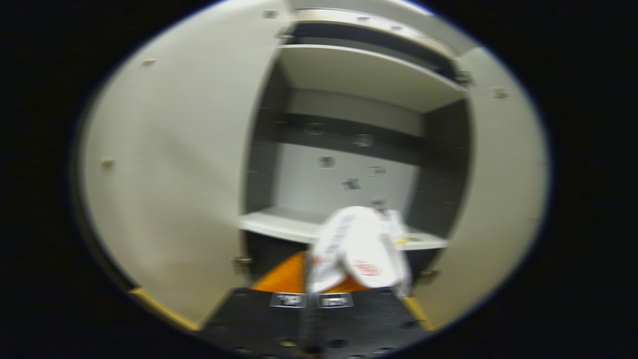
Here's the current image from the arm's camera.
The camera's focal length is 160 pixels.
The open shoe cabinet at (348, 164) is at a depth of 51 centimetres.
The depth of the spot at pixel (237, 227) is 26 centimetres.
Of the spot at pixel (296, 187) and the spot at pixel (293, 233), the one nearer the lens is the spot at pixel (293, 233).
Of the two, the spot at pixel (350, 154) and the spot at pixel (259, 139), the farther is the spot at pixel (350, 154).
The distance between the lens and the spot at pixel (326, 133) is 50 centimetres.
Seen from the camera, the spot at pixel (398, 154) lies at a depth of 49 centimetres.
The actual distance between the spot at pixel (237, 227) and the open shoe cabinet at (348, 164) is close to 39 centimetres.
